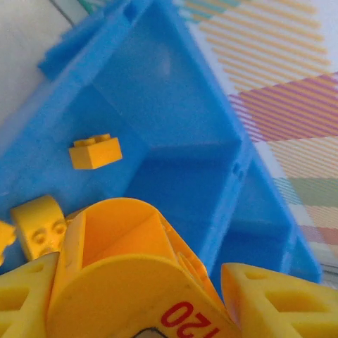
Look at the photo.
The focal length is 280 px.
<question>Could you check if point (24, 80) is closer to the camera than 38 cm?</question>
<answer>yes</answer>
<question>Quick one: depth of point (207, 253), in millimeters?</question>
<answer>202</answer>
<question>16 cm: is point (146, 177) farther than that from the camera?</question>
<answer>yes</answer>
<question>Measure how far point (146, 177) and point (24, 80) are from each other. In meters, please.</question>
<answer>0.139</answer>
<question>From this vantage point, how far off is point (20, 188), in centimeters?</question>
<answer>20.4</answer>
